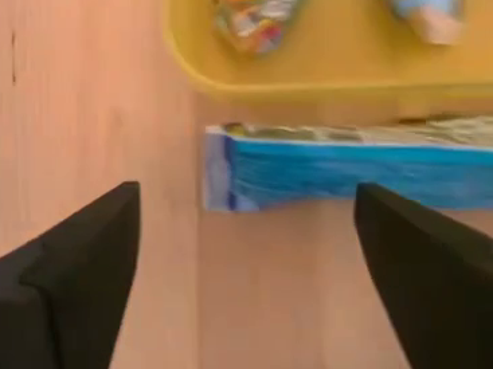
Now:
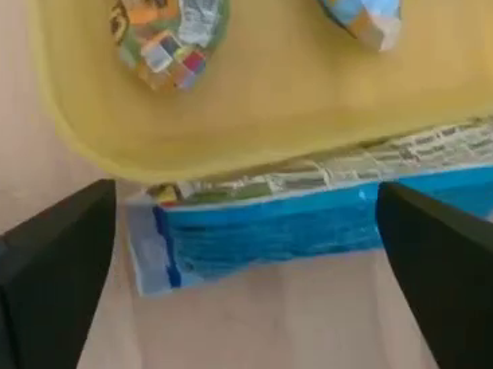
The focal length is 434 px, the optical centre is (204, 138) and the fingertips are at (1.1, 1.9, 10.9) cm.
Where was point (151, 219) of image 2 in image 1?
[221, 146]
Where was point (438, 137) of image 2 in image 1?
[479, 125]
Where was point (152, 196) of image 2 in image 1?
[225, 130]
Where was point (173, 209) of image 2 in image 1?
[239, 139]
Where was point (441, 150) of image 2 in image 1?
[478, 135]
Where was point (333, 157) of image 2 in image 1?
[375, 126]
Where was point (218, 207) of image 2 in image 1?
[273, 141]
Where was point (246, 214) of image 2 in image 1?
[295, 150]
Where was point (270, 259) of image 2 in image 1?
[312, 194]
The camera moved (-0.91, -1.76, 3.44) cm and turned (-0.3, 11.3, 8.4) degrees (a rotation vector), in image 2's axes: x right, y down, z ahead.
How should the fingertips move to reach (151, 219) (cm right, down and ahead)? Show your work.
Same point in image 1: (221, 146)
Lens distortion: small
With the camera's turn undone = (221, 146) rotated by (0.3, -11.3, -8.4) degrees = (136, 148)
Disparity in y = 148 - 219 = -71 px
Pixels from centre = 148 - 138 = 10 px
Depth = (focal length × move down - pixels from centre × move ahead) / disparity = (434 × (-1.76) - 10 × 3.44) / (-71) = (-763.84 - 34.4) / (-71) = -798.24 / (-71) = 11.2 cm
Right of the camera = (x - centre x) × depth / focal length = (151 - 204) × 11.2 / 434 = -1.4 cm
Down from the camera = (y - centre y) × depth / focal length = (219 - 138) × 11.2 / 434 = 2.1 cm
Offset = (right, down, depth) - fingertips = (-1.4, 2.1, 11.2) - (1.1, 1.9, 10.9) = (-2.5, 0.2, 0.3) cm
Between the fingers? maybe
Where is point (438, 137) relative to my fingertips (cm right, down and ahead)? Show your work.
Same point in image 1: (479, 125)
Lens distortion: small
With the camera's turn undone = (479, 125) rotated by (0.3, -11.3, -8.4) degrees = (367, 94)
Disparity in x = 367 - 438 = -71 px
Pixels from centre = 367 - 204 = 163 px
Depth = (focal length × move right - pixels from centre × move ahead) / disparity = (434 × (-0.91) - 163 × 3.44) / (-71) = (-394.94 - 560.72) / (-71) = -955.66 / (-71) = 13.5 cm
Right of the camera = (x - centre x) × depth / focal length = (438 - 204) × 13.5 / 434 = 7.3 cm
Down from the camera = (y - centre y) × depth / focal length = (137 - 138) × 13.5 / 434 = 0.0 cm
Offset = (right, down, depth) - fingertips = (7.3, 0.0, 13.5) - (1.1, 1.9, 10.9) = (6.2, -1.9, 2.6) cm
Between the fingers? no
